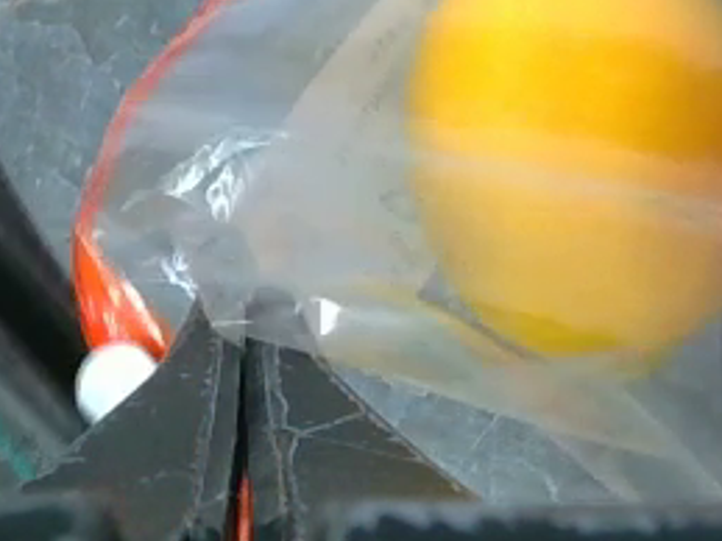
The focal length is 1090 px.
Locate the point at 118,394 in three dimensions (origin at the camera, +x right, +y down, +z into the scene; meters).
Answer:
(-0.033, 0.017, 0.147)

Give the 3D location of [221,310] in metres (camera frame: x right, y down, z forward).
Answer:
(-0.017, 0.005, 0.131)

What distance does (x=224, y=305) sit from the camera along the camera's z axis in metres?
0.13

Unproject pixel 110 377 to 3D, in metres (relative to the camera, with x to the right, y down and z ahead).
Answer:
(-0.034, 0.015, 0.148)

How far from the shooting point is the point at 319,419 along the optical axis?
0.10m

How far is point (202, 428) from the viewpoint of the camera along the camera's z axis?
94 mm

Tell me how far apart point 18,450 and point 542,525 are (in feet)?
0.40

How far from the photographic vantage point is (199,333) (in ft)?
0.40

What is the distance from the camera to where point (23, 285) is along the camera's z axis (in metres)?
0.16

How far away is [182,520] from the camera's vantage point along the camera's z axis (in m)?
0.07

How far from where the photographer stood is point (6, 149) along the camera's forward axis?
1.472ft

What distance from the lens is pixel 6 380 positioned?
14.6 cm

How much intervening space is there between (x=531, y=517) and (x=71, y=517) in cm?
1.5

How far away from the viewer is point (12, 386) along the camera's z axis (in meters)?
0.15
